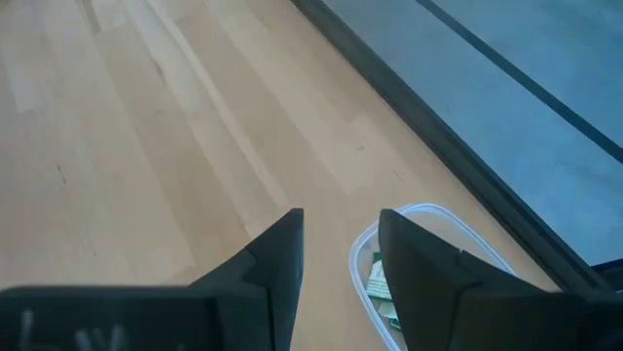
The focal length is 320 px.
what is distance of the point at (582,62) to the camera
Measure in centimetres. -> 138.9 centimetres.
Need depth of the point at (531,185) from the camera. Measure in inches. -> 44.8 inches.
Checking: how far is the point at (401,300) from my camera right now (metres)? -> 0.086 metres.
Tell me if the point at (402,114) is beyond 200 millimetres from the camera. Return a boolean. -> True
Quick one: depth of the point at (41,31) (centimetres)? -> 38.2 centimetres.
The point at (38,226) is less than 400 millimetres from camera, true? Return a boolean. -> True
